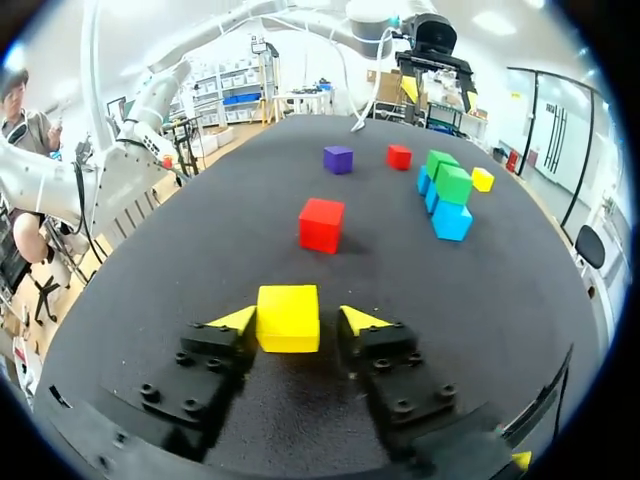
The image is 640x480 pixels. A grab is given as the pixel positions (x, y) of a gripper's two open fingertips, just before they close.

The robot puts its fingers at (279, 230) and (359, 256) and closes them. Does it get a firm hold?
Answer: Yes

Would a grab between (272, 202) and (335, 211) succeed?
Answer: No

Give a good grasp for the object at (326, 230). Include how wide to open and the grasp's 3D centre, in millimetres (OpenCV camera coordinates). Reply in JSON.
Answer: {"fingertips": [[292, 227], [353, 238]], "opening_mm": 52, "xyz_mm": [13, 0, 175]}

